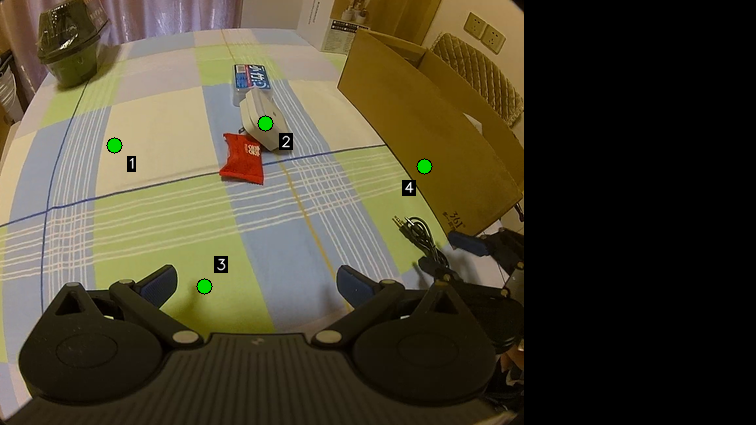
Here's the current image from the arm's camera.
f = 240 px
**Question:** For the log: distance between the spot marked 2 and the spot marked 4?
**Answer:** 217 mm.

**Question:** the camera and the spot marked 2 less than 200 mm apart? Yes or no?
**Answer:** No.

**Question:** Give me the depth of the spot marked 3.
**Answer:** 197 mm.

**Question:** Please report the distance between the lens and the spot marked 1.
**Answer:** 262 mm.

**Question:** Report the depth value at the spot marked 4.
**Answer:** 266 mm.

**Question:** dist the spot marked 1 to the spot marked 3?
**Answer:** 207 mm.

